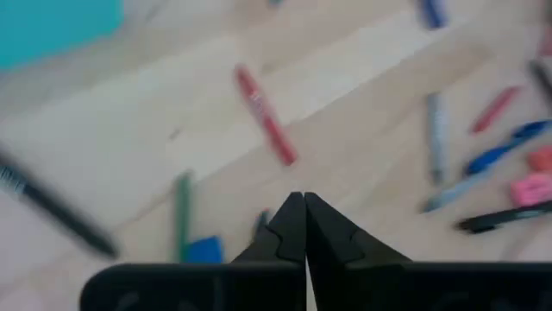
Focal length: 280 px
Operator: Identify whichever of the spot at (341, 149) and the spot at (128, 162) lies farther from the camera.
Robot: The spot at (341, 149)
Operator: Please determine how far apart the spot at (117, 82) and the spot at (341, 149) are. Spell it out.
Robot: One hundred seventy-six millimetres
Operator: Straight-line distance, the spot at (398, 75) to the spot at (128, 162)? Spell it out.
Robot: Two hundred fifty millimetres
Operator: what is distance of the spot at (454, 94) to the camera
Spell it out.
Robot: Two hundred eighty-six millimetres
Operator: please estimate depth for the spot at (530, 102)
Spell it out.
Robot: Three hundred sixteen millimetres
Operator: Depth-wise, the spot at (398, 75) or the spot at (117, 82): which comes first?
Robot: The spot at (117, 82)
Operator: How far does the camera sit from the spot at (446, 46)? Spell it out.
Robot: Three hundred five millimetres
